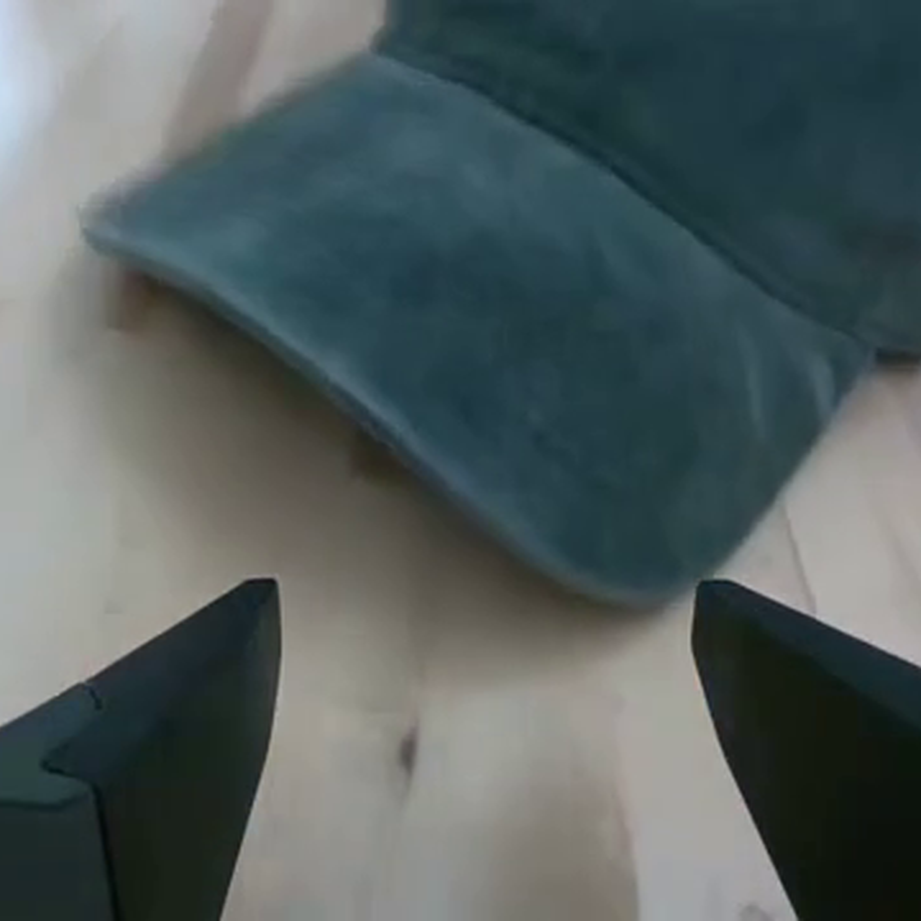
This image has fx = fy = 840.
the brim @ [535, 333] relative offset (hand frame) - Right: 1 cm, up: 3 cm, forward: 4 cm
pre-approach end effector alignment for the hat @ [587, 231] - Right: 2 cm, up: 4 cm
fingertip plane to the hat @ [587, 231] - 5 cm
